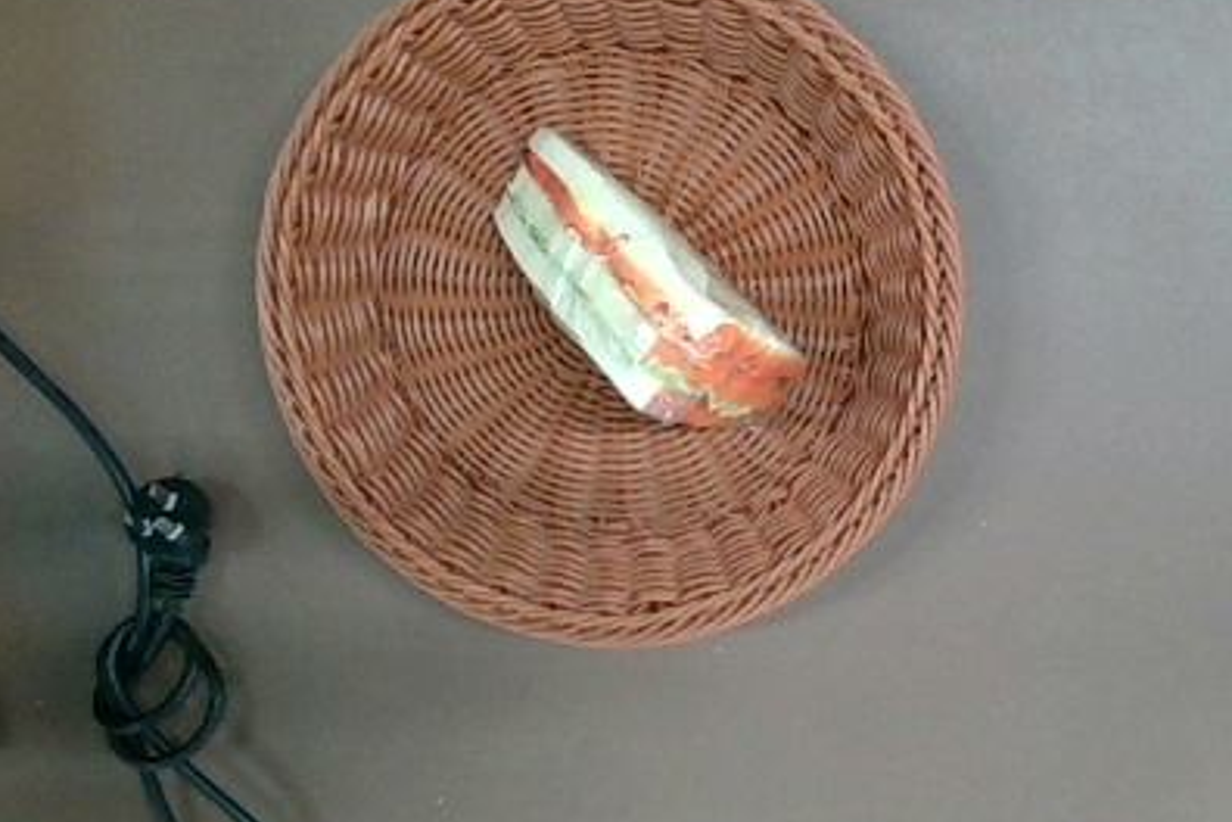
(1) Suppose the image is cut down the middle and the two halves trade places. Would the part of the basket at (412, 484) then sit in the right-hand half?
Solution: yes
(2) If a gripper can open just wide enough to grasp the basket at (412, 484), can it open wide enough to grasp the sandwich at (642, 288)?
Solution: yes
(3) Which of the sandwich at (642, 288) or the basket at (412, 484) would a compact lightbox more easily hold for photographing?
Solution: the sandwich
